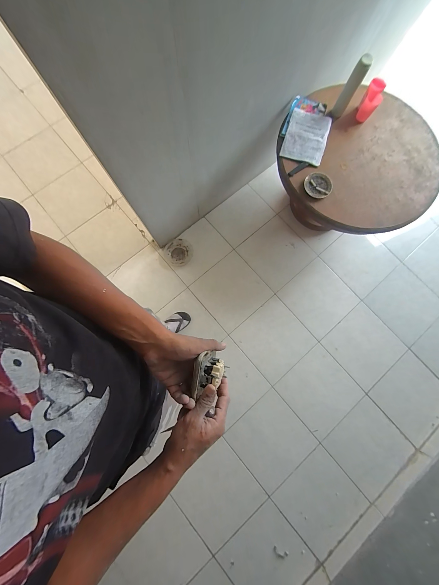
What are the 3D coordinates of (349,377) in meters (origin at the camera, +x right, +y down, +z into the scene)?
(0.799, 0.521, 1.298)

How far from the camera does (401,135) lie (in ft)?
3.47

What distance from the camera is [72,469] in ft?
0.72

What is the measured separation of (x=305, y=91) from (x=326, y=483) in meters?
2.22

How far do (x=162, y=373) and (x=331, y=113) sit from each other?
1.40 m

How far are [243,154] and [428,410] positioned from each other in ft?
6.06

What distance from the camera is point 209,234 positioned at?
1462 millimetres

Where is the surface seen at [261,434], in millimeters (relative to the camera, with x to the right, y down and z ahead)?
(244, 826, 1232)

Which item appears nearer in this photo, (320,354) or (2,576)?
(2,576)

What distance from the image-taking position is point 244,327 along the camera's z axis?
1.35 meters

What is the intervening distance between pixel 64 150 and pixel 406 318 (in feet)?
8.54

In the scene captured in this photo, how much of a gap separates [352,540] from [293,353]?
0.95 meters

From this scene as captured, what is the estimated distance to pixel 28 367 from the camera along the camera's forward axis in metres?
0.20

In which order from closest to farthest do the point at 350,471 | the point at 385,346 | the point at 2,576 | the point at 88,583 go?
the point at 2,576
the point at 88,583
the point at 350,471
the point at 385,346

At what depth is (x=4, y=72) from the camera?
1.54 metres

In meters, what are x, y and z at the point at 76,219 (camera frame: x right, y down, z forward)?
(-0.996, -0.505, 1.471)

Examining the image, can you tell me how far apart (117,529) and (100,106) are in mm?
888

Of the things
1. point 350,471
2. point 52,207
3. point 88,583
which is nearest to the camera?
point 88,583

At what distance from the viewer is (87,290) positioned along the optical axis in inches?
12.48

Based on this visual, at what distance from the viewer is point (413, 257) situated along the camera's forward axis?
4.813ft

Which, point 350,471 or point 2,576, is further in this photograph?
point 350,471

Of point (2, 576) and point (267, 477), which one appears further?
point (267, 477)

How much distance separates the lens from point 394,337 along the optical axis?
4.360 ft
